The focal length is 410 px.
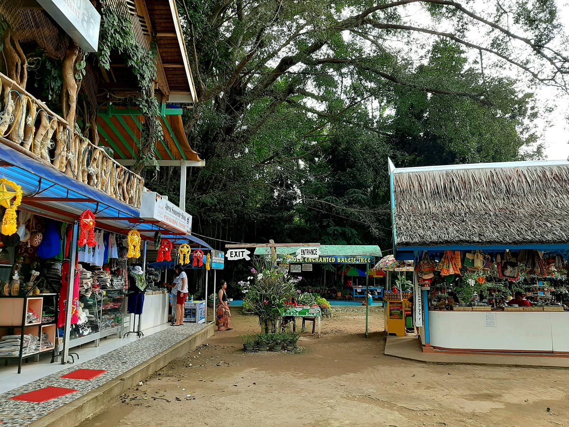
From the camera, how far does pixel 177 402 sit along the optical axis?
201 inches

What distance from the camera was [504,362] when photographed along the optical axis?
7.56m

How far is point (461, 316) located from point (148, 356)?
5952 millimetres

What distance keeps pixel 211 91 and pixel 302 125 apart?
249 inches

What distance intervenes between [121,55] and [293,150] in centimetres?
1270

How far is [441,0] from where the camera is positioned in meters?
13.6

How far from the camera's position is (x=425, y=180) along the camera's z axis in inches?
388

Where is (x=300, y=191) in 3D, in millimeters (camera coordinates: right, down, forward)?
(829, -1125, 21438)

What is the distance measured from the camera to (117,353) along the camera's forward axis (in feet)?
22.8

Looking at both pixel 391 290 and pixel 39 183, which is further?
pixel 391 290

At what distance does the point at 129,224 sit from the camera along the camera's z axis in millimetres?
7891

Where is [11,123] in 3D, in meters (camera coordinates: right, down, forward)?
(-2.64, -0.87, 3.98)

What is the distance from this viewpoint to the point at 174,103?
1000cm

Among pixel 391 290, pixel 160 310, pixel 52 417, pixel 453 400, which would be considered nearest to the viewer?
pixel 52 417

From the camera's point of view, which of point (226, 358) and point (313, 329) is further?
point (313, 329)

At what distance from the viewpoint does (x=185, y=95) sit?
9.37 meters

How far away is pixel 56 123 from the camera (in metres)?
4.90

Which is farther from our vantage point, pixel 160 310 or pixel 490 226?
pixel 160 310

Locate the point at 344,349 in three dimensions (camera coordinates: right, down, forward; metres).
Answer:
(1.33, 3.06, 9.22)

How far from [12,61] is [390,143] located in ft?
64.3

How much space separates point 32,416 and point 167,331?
608 cm

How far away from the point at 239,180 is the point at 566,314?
10.5 metres

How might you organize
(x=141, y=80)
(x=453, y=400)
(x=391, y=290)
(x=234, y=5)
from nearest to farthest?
1. (x=453, y=400)
2. (x=141, y=80)
3. (x=234, y=5)
4. (x=391, y=290)
